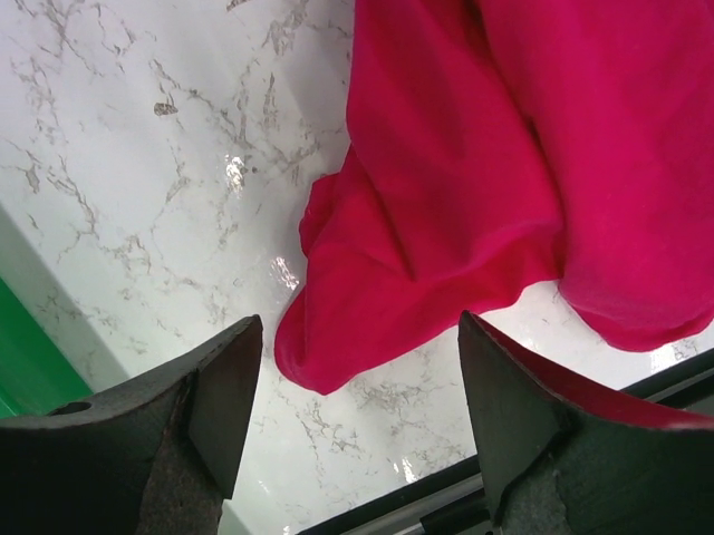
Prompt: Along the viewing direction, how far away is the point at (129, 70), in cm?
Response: Around 20.0 cm.

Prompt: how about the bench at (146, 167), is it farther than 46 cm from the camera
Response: No.

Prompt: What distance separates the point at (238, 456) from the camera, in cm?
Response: Around 11.7 cm.

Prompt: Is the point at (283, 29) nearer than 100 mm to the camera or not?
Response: No.

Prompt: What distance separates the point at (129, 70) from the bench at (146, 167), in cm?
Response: Around 4.4 cm.

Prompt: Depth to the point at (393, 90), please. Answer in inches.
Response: Around 6.7 in.

